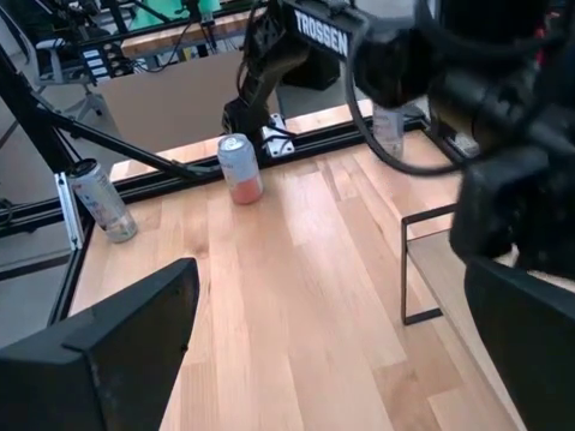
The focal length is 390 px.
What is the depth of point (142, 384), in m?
0.077
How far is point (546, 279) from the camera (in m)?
0.180
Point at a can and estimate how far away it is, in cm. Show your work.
Location: (93, 185)
Edge pixels: (77, 164), (126, 239)
Size in the image = sqrt((126 - 77)^2 + (239 - 164)^2) = 90 px
Real size ≈ 15.7 cm
Depth = focal length * real size / size in the image = 390 * 15.7 / 90 = 68.0 cm
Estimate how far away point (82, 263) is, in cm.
70.3
